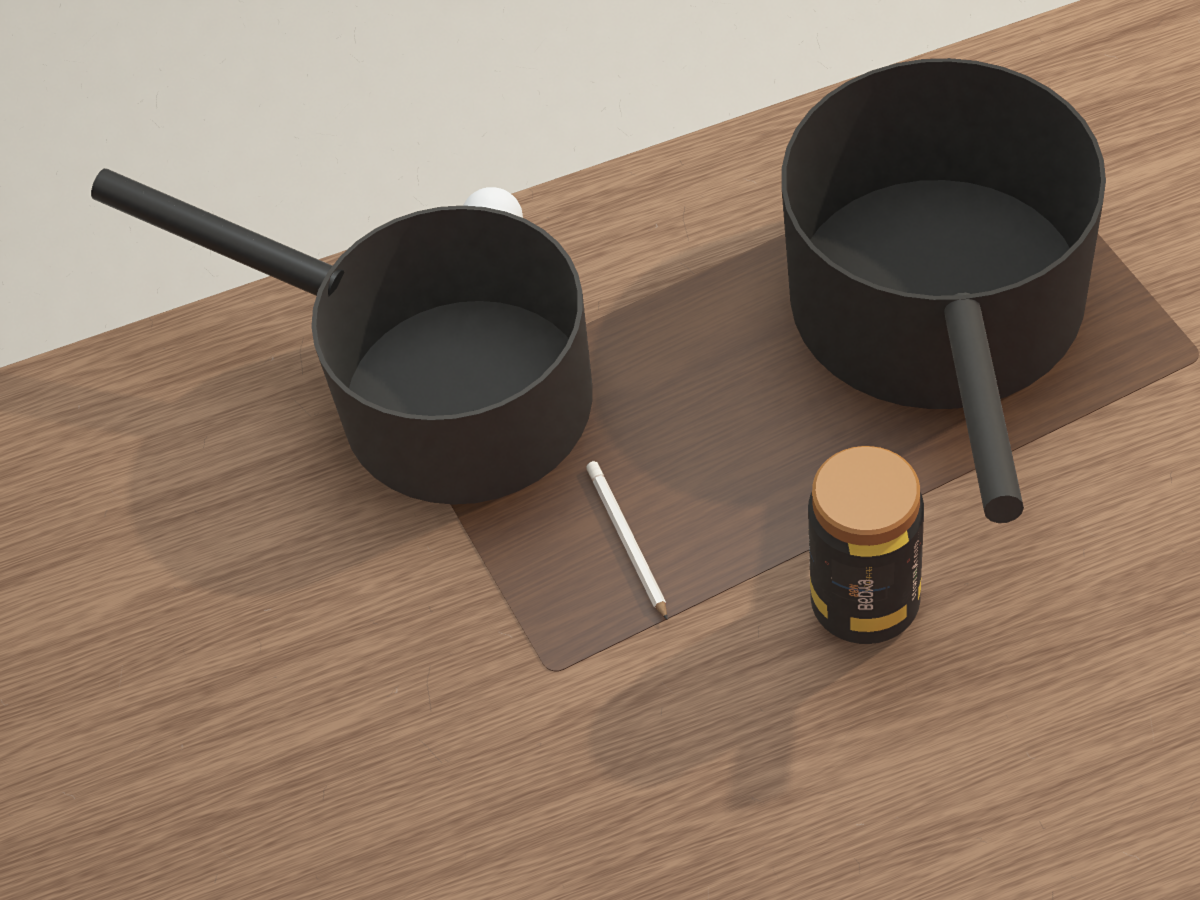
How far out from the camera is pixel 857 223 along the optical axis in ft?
5.213

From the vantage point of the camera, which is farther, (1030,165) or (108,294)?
(108,294)

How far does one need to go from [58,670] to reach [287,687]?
146 millimetres

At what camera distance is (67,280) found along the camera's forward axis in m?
2.597

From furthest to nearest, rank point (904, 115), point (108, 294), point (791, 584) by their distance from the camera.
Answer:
point (108, 294), point (904, 115), point (791, 584)

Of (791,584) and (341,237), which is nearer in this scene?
(791,584)

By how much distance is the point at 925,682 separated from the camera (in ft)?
4.553

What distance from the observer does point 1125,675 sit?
137.9 centimetres

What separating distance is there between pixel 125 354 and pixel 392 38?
49.56 inches

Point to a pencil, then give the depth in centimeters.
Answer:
[627,538], 145.5 centimeters

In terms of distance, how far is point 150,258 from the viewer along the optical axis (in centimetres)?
260.5

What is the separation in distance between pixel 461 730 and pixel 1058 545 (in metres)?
0.380

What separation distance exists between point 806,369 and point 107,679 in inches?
19.08

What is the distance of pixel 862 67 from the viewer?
2.676 m

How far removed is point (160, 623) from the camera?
1459 mm

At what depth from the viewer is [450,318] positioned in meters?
1.573

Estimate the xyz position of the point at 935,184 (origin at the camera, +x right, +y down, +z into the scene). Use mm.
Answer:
(229, -181, 1603)

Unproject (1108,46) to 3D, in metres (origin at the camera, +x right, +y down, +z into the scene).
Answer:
(0.361, -0.287, 1.669)
